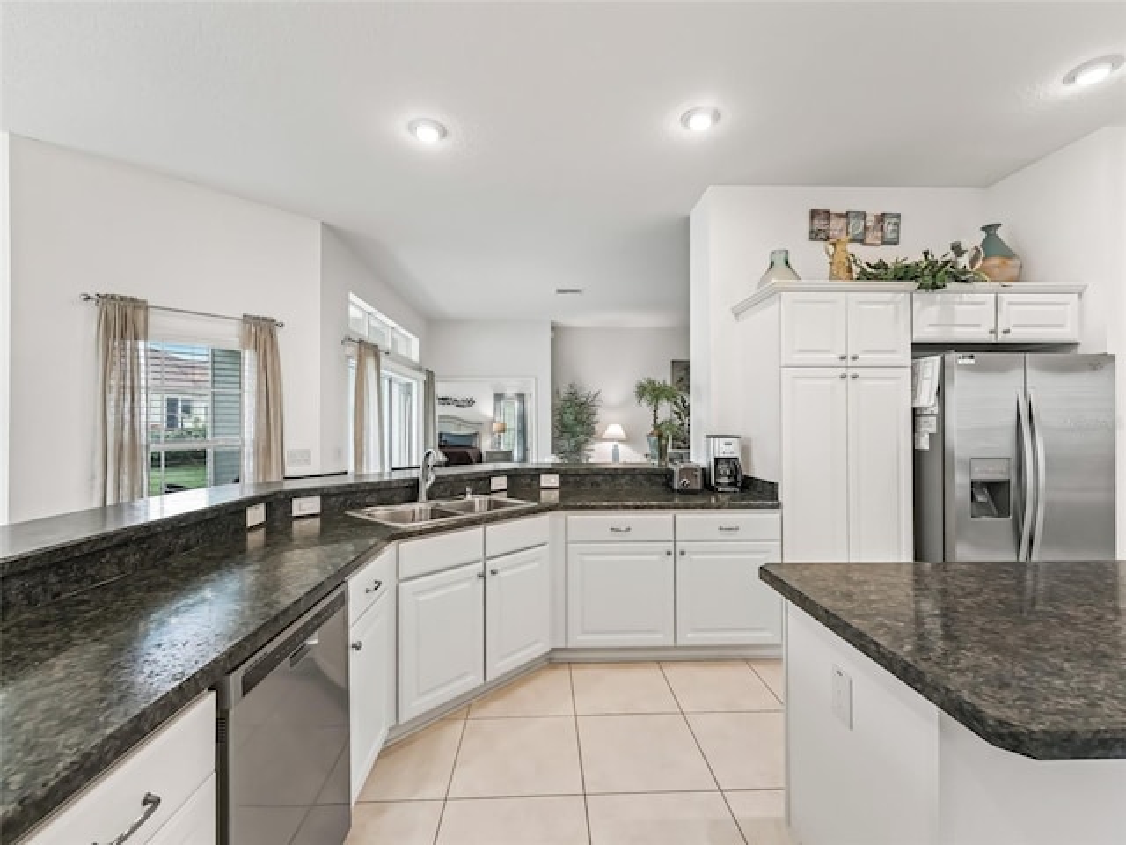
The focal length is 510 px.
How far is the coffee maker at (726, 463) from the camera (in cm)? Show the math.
Edges: (723, 434), (724, 492)
True size ~ 34.3 cm
Size in pixels = sqrt((724 - 723)**2 + (492 - 434)**2) = 58 px
Distance = focal length * true size / size in pixels = 510 * 34.3 / 58 = 301.6 cm
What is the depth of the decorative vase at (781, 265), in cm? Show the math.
Edges: (760, 279), (800, 279)
True size ~ 22.6 cm
Size in pixels = 800 - 760 = 40 px
Distance = focal length * true size / size in pixels = 510 * 22.6 / 40 = 288.1 cm
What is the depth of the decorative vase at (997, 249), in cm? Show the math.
Edges: (999, 222), (999, 282)
True size ~ 33.2 cm
Size in pixels = 282 - 222 = 60 px
Distance = focal length * true size / size in pixels = 510 * 33.2 / 60 = 282.2 cm
